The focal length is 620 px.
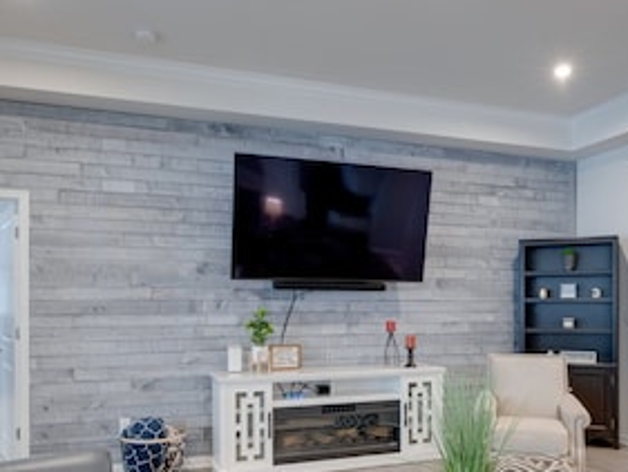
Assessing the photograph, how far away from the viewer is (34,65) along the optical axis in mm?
4148

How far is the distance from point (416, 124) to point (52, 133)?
2.60 m

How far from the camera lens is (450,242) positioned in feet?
17.4

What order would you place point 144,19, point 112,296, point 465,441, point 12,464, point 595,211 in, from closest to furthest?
1. point 465,441
2. point 12,464
3. point 144,19
4. point 112,296
5. point 595,211

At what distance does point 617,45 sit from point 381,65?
1.48 metres

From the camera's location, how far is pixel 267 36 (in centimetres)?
388

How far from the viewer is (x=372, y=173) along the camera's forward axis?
484 centimetres

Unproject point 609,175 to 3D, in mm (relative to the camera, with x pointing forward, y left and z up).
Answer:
(5424, -2613, 513)

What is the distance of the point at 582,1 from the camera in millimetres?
3361

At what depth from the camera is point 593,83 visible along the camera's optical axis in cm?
452

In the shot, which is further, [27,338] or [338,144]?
[338,144]

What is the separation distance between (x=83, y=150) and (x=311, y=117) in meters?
1.58

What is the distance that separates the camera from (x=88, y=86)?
4.22m

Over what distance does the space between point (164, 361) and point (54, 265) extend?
3.20ft

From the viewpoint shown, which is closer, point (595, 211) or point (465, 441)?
point (465, 441)

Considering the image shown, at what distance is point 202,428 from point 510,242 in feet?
10.1

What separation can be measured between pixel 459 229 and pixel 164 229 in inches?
96.3

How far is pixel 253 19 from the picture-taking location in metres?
3.66

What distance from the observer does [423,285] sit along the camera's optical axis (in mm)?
5213

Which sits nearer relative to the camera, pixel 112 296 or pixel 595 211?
pixel 112 296

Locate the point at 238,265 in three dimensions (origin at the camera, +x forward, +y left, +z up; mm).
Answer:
(4510, 526, -229)

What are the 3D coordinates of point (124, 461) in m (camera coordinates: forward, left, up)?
(4.13, 1.26, -1.53)

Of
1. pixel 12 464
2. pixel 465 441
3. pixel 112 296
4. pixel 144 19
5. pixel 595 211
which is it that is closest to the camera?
pixel 465 441
